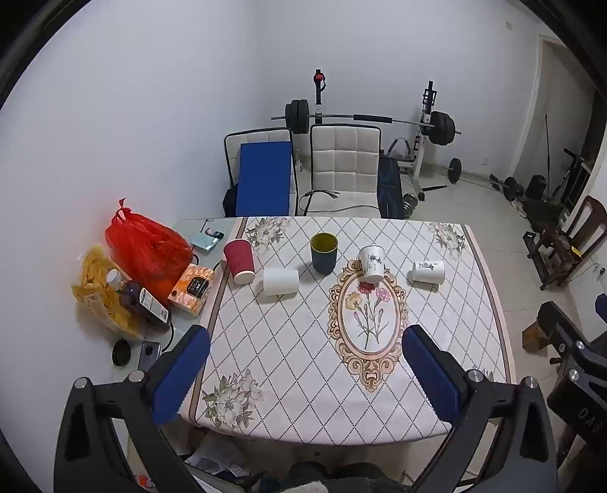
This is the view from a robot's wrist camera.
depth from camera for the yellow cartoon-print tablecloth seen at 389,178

I'd need a view that shows the yellow cartoon-print tablecloth, and this one doesn't.

Depth to the surface at 408,366, please.

Close to 47.7 centimeters.

Find the depth of the plain white cup seen at 280,281.

Its depth is about 58.5 centimeters.

Point to the barbell rack.

373,118

Give the pixel coordinates of an orange box.

191,284

